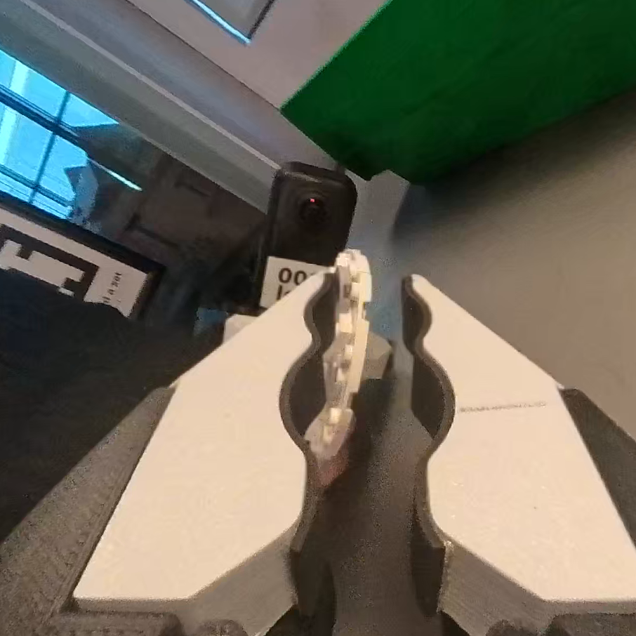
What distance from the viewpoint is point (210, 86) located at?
306.1 centimetres

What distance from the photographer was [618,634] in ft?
0.186

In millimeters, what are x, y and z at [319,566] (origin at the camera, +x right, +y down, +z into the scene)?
(3, 120, 268)

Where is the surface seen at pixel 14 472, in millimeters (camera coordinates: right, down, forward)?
(-151, 81, 303)

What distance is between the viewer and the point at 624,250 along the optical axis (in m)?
0.197

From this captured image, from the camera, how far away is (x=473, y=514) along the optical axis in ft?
0.234

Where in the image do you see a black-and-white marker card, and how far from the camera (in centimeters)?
(47, 261), 93.4 centimeters

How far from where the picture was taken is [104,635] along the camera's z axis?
0.204ft

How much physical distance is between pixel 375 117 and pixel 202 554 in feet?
0.916

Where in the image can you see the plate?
(346,334)

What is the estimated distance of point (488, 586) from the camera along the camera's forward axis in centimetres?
6.4

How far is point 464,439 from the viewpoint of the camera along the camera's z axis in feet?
0.271

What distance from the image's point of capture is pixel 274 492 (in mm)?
77
